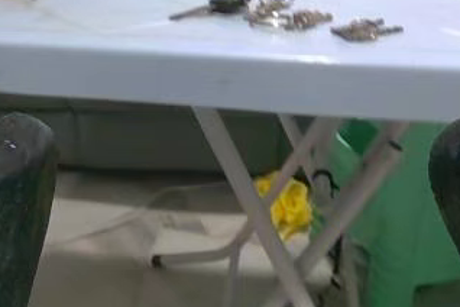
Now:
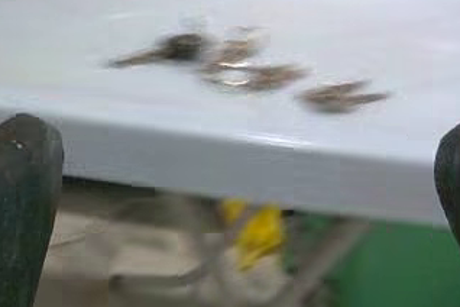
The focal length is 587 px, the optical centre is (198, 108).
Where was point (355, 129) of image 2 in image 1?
[381, 50]
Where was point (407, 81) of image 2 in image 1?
[422, 20]
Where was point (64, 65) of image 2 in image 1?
[130, 19]
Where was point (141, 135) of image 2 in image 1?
[204, 61]
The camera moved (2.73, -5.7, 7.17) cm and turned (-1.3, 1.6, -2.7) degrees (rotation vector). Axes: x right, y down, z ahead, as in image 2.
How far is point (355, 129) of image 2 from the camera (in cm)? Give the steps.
Same point in image 1: (381, 50)
Lens distortion: small
With the camera's turn undone = (381, 50) rotated by (1.3, -1.6, 2.7) degrees = (366, 45)
Shift in y = 45 − 129 = -84 px
Pixels from centre = 45 − 108 = -63 px
Depth = (focal length × move down − pixels from centre × move ahead) / shift = (587 × (-5.7) − (-63) × 7.17) / (-84) = (-3345.9 − (-451.71)) / (-84) = -2894.19 / (-84) = 34.5 cm
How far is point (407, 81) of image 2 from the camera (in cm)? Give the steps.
Same point in image 1: (422, 20)
Lens distortion: small
With the camera's turn undone = (422, 20) rotated by (1.3, -1.6, 2.7) degrees = (408, 18)
Shift in y = 18 − 81 = -63 px
Pixels from centre = 18 − 108 = -90 px
Depth = (focal length × move down − pixels from centre × move ahead) / shift = (587 × (-5.7) − (-90) × 7.17) / (-63) = (-3345.9 − (-645.3)) / (-63) = -2700.6 / (-63) = 42.9 cm
